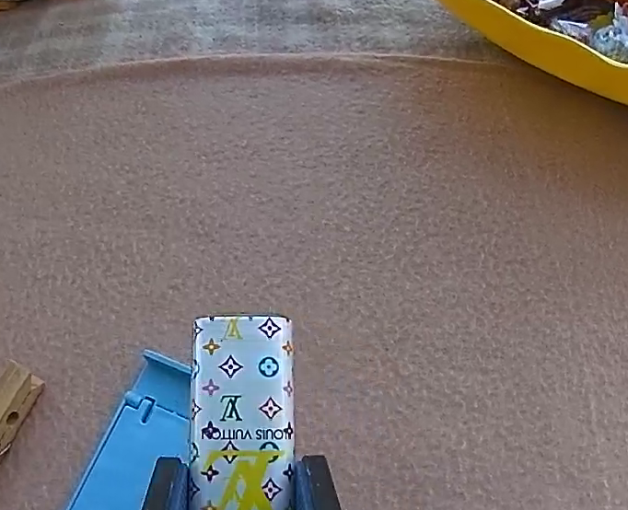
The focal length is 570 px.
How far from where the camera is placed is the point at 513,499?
15.9cm

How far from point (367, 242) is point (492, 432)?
0.261 ft

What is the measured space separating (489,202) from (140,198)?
137 mm

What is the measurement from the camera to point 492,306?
194mm

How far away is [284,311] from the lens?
192 millimetres

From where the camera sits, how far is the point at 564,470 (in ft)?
0.54

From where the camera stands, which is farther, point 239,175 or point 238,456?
point 239,175

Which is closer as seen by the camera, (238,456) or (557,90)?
(238,456)

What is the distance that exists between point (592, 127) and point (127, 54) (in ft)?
0.75

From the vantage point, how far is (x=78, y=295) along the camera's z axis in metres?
0.20

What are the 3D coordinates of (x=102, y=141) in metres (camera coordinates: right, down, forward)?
(-0.090, -0.052, 0.234)

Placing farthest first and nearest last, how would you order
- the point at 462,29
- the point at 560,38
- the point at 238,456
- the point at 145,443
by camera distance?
1. the point at 462,29
2. the point at 560,38
3. the point at 145,443
4. the point at 238,456

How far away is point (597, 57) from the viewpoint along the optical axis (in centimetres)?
19.1

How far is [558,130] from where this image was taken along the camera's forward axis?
240 mm

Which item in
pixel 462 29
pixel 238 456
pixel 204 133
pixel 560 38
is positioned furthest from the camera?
pixel 462 29

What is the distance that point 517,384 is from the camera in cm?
17.9

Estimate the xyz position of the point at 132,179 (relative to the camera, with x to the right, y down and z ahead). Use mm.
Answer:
(-73, -32, 223)

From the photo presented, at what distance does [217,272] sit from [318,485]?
0.11m

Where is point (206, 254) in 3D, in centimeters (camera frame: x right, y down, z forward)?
(-3.9, 0.0, 20.4)

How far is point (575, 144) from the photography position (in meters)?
0.24

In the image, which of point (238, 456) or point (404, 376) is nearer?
point (238, 456)

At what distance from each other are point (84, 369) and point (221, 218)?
75 mm

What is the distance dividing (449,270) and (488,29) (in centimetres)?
10.8
